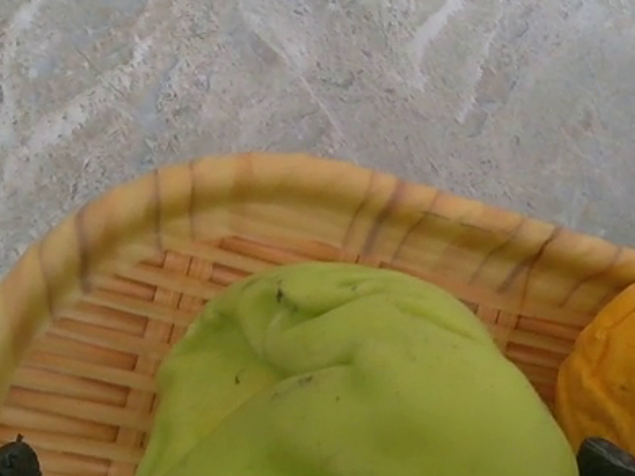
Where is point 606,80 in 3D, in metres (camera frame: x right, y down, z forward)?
(0.079, -0.043, 0.178)

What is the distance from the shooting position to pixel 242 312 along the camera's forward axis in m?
0.097

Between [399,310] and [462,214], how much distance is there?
51mm

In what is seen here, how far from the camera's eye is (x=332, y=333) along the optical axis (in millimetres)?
82

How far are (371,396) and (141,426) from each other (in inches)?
2.44

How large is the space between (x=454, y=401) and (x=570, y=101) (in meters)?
0.127

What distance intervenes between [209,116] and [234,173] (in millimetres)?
35

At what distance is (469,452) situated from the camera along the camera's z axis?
6.9 centimetres

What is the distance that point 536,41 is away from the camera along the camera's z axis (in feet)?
0.578

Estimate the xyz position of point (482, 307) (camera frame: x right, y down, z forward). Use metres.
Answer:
(0.034, 0.014, 0.134)

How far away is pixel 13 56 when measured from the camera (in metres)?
0.145

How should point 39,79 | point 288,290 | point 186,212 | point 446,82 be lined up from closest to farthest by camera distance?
1. point 288,290
2. point 186,212
3. point 39,79
4. point 446,82

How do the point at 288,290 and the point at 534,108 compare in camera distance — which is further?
the point at 534,108

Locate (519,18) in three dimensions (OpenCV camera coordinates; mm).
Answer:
(55, -60, 177)

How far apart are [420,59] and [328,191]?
6.1 centimetres

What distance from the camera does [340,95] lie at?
0.523 ft

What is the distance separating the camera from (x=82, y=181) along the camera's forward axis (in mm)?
141

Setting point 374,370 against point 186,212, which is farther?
point 186,212

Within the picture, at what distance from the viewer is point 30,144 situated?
0.461ft

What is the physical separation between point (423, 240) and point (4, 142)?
0.094 m

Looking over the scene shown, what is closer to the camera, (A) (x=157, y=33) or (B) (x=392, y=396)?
(B) (x=392, y=396)

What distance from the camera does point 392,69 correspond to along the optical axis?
0.164m

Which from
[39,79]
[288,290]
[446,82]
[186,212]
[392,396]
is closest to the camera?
[392,396]
